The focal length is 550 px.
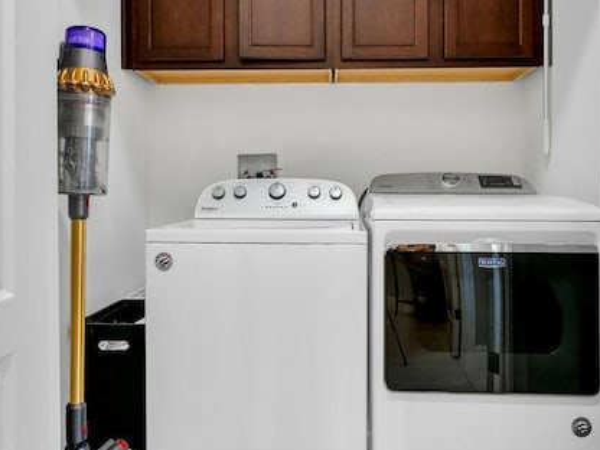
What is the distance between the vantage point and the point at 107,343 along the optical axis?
1.68 metres

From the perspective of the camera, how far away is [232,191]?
1927 mm

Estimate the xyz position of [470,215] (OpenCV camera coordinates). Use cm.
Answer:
(48, -3, 152)

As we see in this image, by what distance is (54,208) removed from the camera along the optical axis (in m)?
0.95

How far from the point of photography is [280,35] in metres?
2.09

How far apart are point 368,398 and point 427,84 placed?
1371 mm

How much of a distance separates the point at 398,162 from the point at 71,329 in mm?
1524

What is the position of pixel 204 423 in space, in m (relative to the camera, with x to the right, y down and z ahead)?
(-0.27, 0.56, 1.57)

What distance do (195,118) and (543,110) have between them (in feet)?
4.64

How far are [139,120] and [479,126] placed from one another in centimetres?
142

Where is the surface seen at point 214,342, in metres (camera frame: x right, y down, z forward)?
(-0.24, 0.33, 1.56)

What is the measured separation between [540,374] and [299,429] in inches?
27.0

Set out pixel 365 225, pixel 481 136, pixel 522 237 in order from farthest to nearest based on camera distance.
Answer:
1. pixel 481 136
2. pixel 365 225
3. pixel 522 237

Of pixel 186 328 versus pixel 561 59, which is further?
pixel 561 59

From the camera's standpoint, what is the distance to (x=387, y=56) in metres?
2.09

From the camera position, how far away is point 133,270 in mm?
2214

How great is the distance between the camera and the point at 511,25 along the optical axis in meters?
2.04

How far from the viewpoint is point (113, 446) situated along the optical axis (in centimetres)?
152

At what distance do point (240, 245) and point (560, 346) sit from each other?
935mm

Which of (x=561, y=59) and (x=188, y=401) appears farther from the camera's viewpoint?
(x=561, y=59)

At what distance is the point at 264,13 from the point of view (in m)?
2.09

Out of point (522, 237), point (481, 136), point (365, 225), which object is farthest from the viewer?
point (481, 136)
